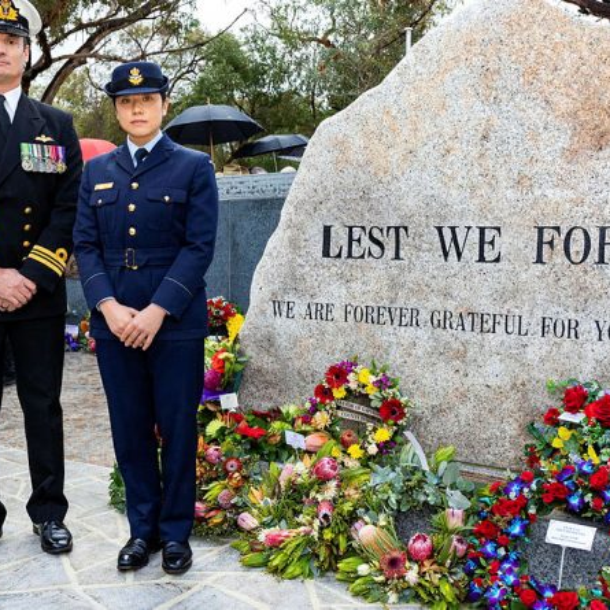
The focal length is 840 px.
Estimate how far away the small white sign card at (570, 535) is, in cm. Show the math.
Edges: (546, 531), (594, 540)
Actual size: about 16.9 cm
Apparent size = sqrt((594 - 546)^2 + (540 - 531)^2) = 49 px
Depth = focal length * actual size / apparent size = 840 * 16.9 / 49 = 289.7 cm
